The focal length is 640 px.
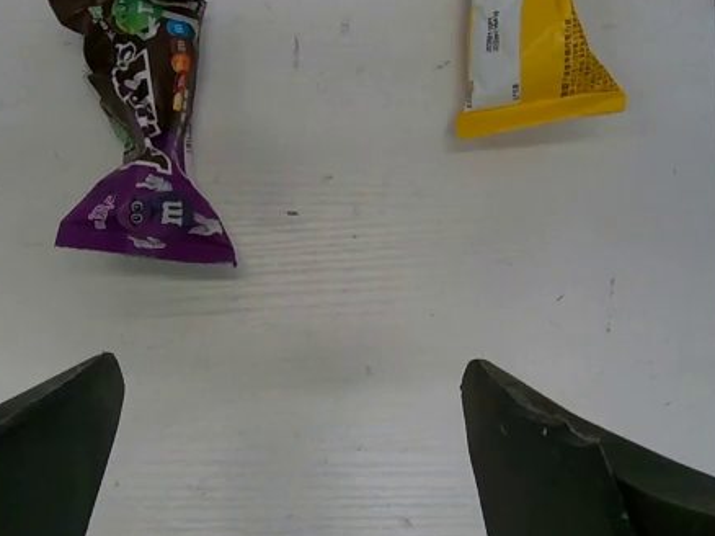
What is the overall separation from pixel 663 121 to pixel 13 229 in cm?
28.5

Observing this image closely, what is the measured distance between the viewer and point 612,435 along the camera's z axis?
0.101 meters

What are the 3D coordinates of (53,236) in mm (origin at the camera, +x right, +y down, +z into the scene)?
(-127, -13, 260)

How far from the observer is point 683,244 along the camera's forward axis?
0.952 feet

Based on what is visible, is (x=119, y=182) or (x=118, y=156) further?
(x=118, y=156)

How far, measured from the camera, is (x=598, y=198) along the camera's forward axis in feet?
0.943

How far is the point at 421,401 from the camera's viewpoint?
0.272 meters

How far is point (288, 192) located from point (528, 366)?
0.127m

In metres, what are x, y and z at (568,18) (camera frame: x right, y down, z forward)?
(0.081, -0.095, 0.255)

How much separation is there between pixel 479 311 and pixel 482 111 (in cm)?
8.2

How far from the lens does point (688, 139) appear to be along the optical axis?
0.294 m

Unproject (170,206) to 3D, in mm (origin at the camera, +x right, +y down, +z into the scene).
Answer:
(-67, -22, 227)

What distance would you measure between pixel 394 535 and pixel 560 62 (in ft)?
0.663

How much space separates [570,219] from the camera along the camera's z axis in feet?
0.936

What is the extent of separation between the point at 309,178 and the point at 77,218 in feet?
0.318

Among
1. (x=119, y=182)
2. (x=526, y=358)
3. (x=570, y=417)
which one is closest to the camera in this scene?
(x=570, y=417)

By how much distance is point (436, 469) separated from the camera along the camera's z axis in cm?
27.0

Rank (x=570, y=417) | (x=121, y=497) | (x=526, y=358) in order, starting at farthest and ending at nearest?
1. (x=526, y=358)
2. (x=121, y=497)
3. (x=570, y=417)

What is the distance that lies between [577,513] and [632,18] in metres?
0.269

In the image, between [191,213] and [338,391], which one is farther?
[338,391]

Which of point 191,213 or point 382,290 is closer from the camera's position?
point 191,213

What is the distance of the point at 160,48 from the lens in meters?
0.245

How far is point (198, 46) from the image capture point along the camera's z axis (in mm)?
256
